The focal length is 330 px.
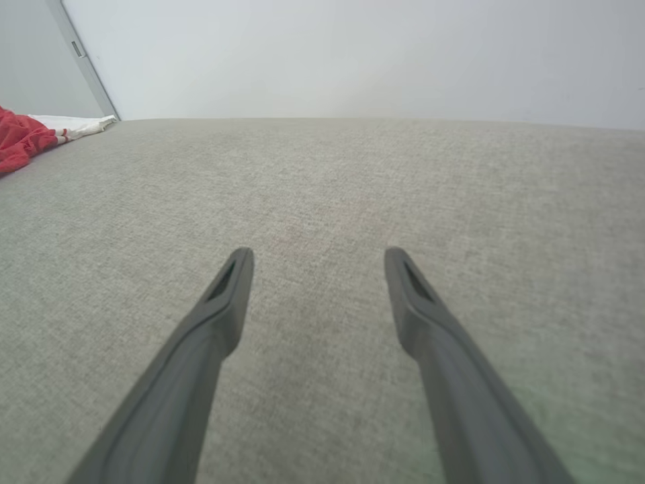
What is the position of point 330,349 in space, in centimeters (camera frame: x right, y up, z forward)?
(0.3, -3.4, 10.5)

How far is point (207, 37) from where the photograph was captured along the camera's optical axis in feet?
1.848

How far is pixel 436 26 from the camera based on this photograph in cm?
39.9

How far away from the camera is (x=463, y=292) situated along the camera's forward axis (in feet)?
0.377

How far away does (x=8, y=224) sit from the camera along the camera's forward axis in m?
0.215

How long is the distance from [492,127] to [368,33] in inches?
11.15

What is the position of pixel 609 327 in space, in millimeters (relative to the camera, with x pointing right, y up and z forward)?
(86, -25, 97)

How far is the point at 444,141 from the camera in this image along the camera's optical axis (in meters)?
0.226

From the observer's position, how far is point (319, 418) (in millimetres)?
89

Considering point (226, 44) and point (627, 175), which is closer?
point (627, 175)

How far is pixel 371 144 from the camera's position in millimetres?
236

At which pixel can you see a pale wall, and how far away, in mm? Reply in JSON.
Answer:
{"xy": [396, 54], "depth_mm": 437}

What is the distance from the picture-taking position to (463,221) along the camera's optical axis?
14.6 centimetres

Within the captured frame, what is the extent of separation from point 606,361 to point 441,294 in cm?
4.7

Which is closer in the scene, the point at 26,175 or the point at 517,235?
the point at 517,235

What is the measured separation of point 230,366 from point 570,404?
0.095 m

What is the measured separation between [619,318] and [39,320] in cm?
21.6
